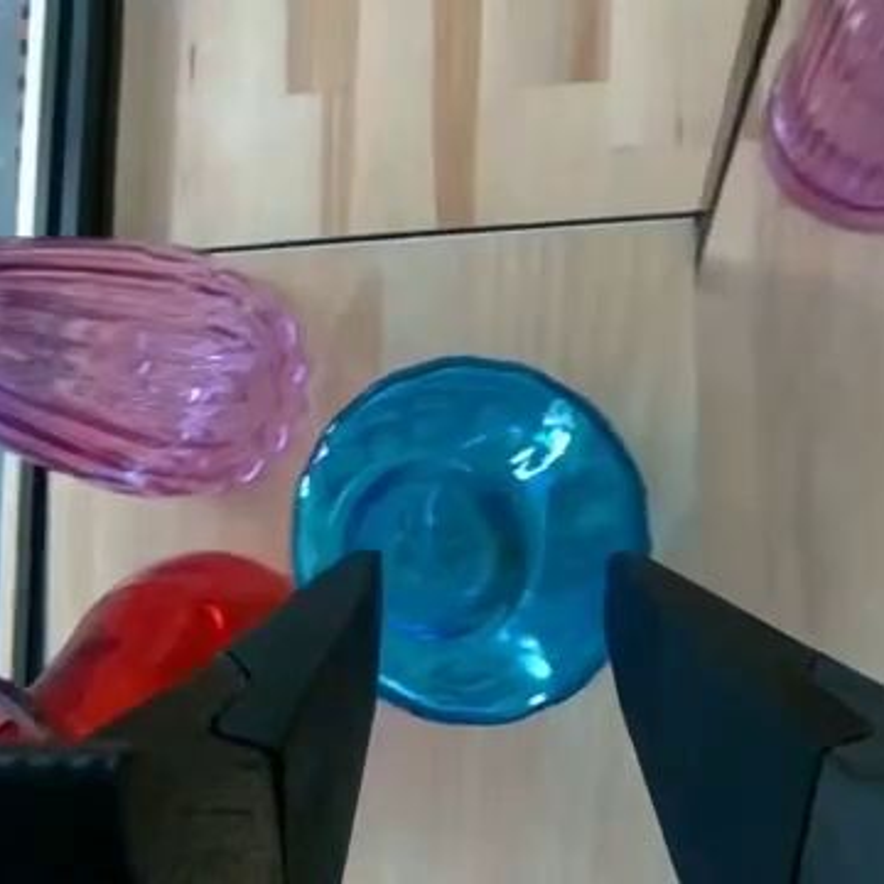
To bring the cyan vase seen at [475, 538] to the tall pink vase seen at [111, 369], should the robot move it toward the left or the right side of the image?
left
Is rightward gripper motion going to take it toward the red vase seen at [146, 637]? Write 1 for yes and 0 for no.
0
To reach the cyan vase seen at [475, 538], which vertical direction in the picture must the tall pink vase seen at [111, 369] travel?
down
